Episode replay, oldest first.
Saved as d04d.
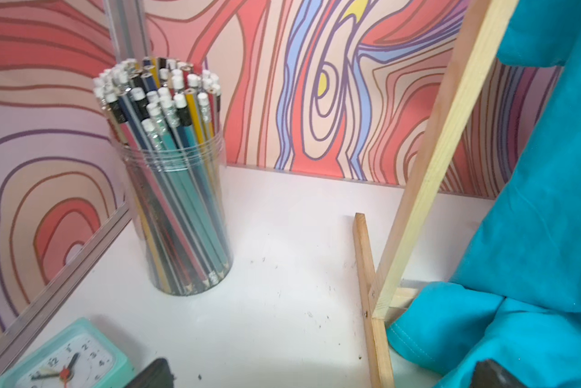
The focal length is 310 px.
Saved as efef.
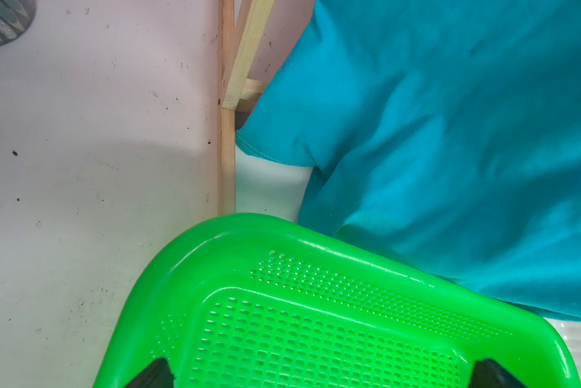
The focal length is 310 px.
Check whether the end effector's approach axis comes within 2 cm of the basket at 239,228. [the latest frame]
No
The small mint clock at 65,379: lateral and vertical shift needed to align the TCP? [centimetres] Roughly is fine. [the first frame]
17 cm left, 11 cm down
